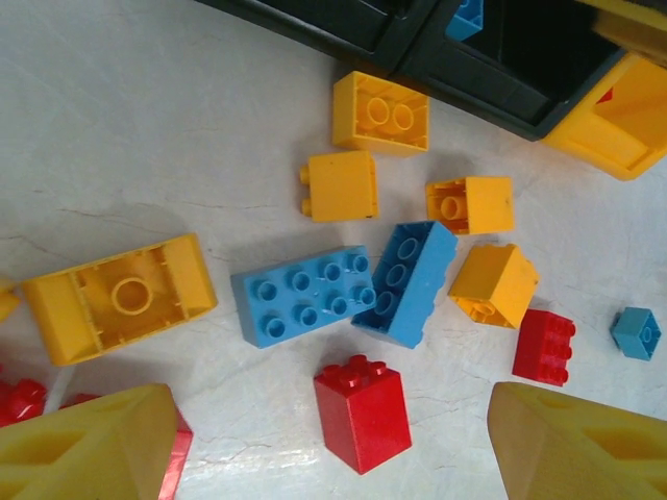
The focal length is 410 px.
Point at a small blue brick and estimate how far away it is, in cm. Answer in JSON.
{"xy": [409, 276], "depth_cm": 20.9}
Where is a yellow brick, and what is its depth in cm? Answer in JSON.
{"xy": [494, 286], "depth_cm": 23.1}
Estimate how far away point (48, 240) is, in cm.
15.1
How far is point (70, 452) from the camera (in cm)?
6.2
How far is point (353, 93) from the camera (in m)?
0.193
